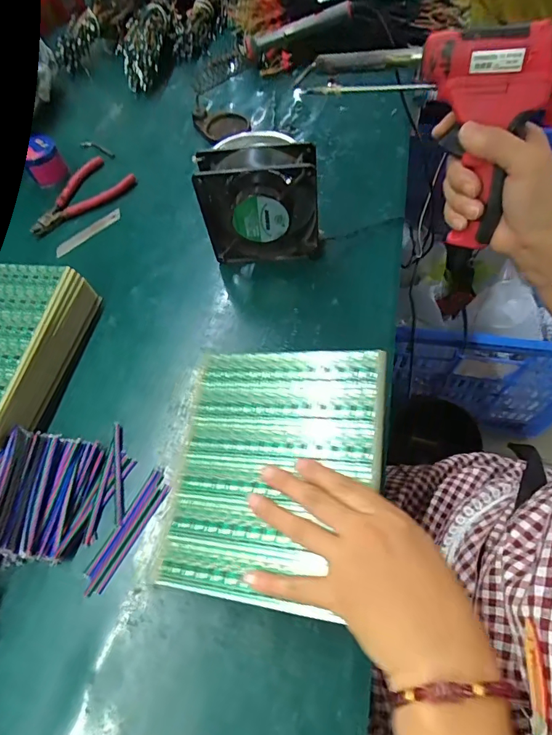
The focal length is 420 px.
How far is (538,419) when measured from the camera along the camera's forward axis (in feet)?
3.198

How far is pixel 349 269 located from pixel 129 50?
0.525 m

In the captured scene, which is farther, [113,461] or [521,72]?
[113,461]

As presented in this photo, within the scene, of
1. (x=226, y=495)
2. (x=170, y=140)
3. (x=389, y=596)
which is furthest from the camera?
(x=170, y=140)

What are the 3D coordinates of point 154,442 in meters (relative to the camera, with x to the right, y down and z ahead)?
(-0.115, 0.071, 0.402)

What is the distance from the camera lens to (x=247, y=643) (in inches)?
12.31

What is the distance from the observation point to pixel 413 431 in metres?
1.025

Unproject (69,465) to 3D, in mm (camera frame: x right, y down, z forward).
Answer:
(-184, 87, 379)

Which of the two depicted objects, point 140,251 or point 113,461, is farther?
point 140,251

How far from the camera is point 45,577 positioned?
0.349m

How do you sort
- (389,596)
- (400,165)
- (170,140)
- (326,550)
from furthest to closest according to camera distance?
(170,140) > (400,165) > (326,550) > (389,596)

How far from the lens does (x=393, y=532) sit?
26.6cm

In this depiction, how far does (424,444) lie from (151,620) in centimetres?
84.4

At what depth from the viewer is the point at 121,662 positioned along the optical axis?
31.5 cm

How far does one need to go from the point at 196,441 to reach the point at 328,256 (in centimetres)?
26.2

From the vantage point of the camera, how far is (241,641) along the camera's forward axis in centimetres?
31.4

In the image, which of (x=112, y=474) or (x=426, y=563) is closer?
(x=426, y=563)

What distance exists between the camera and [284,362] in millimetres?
366

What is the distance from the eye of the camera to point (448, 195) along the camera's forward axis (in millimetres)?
351

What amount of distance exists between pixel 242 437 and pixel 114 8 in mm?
799

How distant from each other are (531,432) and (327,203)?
833 mm

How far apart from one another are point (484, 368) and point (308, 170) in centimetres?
62.0

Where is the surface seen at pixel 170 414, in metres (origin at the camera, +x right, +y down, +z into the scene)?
(-0.103, 0.046, 0.414)
